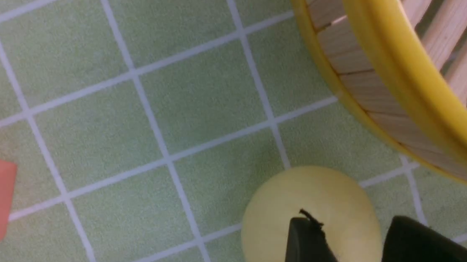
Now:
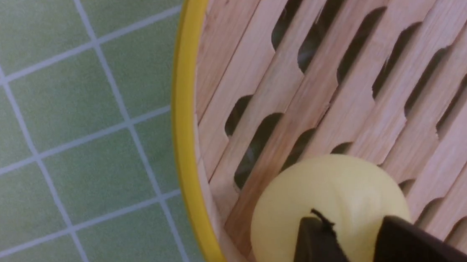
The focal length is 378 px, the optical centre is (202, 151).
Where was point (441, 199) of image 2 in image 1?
out of view
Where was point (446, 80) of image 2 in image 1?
out of view
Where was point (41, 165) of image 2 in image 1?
out of view
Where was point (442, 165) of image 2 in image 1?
out of view
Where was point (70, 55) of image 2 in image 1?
out of view
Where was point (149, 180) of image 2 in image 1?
[224, 11]
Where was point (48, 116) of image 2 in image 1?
out of view
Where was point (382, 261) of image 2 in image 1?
on the gripper
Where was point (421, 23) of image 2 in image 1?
out of view
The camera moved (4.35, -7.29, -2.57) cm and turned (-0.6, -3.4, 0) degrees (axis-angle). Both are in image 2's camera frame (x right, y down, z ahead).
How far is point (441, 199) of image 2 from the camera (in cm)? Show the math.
Match in image 1: out of view, so can't triangulate
Depth: about 14.7 cm
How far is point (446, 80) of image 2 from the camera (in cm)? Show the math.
Match in image 1: out of view, so can't triangulate
Depth: about 13.9 cm
